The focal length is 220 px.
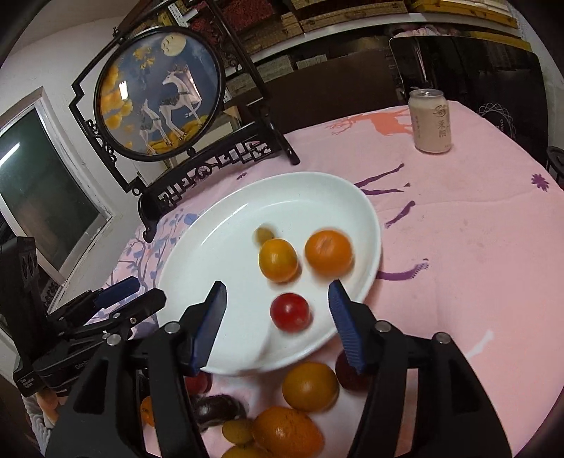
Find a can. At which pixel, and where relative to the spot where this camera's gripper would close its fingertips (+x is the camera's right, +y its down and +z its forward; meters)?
(431, 122), offset (0.203, -0.182, 0.082)

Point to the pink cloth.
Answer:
(476, 247)

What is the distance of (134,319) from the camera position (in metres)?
0.125

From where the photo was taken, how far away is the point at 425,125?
222mm

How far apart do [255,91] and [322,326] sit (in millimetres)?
1152

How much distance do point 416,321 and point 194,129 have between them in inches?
18.49

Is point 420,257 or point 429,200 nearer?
point 420,257

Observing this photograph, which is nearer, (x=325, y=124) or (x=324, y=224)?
(x=324, y=224)

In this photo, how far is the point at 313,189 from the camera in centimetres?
26.4

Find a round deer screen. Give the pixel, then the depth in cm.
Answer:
(160, 95), 32.7 cm

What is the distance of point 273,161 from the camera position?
435mm

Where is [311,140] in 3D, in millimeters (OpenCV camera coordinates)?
(68, -193, 436)

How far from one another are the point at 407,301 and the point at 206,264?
0.233 m

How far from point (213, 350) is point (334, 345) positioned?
0.107m

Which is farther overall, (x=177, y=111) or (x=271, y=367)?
(x=177, y=111)

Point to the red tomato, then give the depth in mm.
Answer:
(291, 312), 147 mm

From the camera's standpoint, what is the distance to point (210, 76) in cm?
33.2

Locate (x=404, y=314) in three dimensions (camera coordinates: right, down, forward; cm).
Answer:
(9.3, 6.3, 13.4)

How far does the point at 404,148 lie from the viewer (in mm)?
281

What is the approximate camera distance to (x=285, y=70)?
877mm

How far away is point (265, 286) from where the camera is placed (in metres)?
0.208
